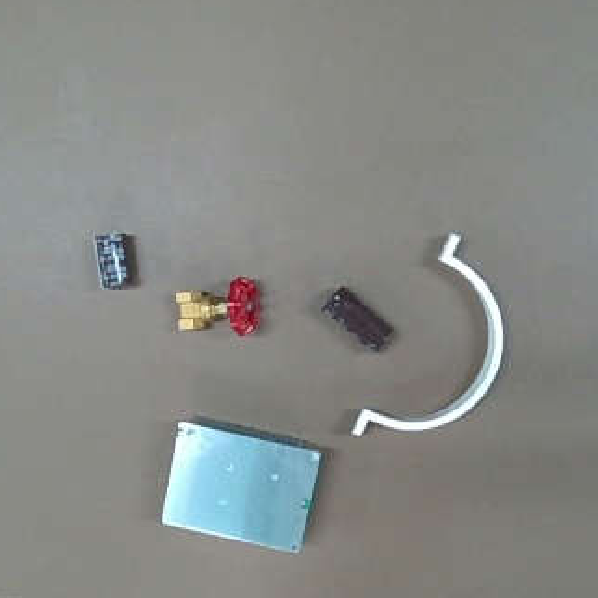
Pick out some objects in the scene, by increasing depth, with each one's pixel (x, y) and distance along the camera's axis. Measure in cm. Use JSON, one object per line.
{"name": "white curved handle", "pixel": [489, 370], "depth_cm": 64.4}
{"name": "brass valve", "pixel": [197, 307], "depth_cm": 64.7}
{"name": "silver metal box", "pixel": [227, 480], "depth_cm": 65.6}

